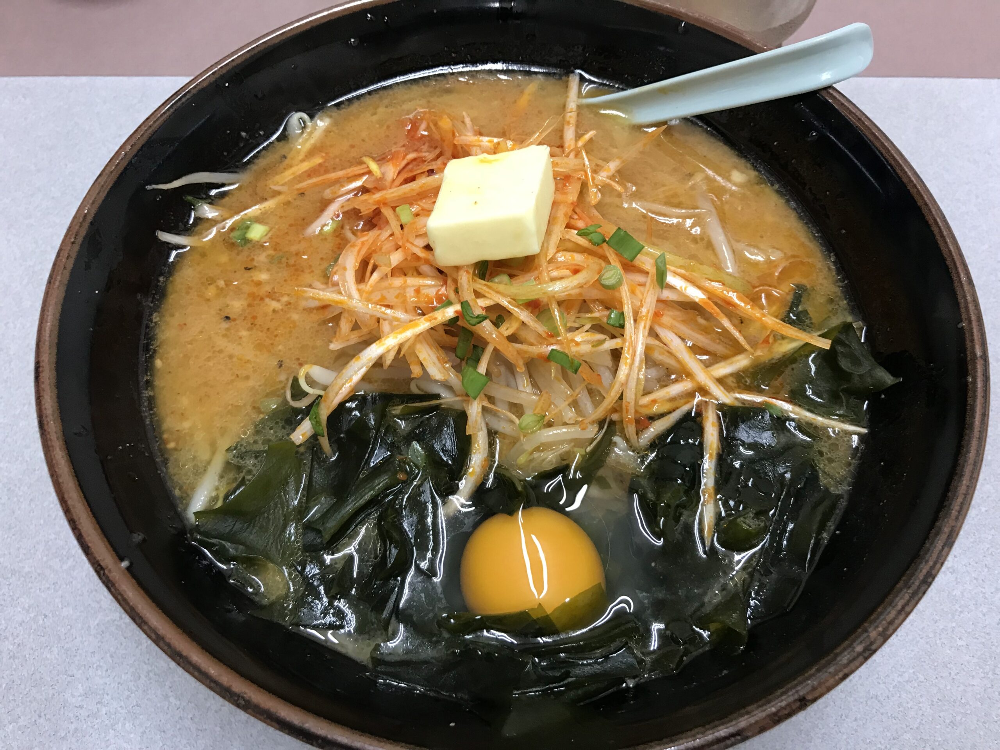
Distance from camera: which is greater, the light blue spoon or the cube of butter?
The light blue spoon is further.
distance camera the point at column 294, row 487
It's 7.1 in away.
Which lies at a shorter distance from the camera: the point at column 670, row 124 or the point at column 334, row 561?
The point at column 334, row 561 is in front.
